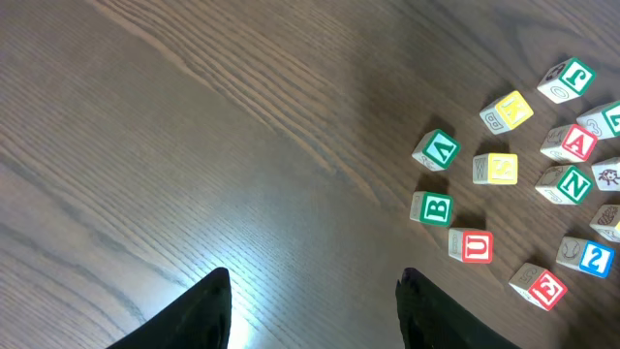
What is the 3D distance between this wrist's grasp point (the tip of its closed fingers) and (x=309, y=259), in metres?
0.24

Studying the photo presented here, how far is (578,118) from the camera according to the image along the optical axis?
0.34 m

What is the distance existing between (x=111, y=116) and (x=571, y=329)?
542 mm

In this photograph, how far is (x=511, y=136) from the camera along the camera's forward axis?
343 millimetres

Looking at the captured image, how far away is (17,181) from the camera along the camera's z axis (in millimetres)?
331

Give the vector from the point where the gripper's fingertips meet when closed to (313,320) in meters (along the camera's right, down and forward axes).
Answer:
(0.002, 0.118, 0.234)

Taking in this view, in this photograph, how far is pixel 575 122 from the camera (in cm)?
34.5

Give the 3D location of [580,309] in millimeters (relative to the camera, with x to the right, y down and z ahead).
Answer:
(288, 144, 334)

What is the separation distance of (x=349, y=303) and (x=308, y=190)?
127 mm

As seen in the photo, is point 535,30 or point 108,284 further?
point 535,30

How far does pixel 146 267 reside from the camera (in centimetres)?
32.9

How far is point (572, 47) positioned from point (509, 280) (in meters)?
0.27

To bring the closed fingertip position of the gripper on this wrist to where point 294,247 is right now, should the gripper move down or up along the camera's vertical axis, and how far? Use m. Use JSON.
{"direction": "down", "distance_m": 0.043}

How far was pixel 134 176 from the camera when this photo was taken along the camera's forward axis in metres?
0.33

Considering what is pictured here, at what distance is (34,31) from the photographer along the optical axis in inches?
13.38

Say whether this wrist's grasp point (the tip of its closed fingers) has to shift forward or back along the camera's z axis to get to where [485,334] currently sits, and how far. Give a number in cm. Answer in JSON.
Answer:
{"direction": "back", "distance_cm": 3.7}

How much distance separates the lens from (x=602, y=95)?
347 mm

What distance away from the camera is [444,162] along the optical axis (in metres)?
0.31

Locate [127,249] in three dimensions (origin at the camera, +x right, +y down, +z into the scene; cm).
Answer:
(-19.5, 7.9, 33.0)

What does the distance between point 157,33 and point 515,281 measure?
18.36 inches

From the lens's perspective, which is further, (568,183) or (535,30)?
(535,30)

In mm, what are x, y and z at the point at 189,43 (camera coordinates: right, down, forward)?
(-134, -144, 342)

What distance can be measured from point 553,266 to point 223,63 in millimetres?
419

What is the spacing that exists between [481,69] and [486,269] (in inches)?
8.58
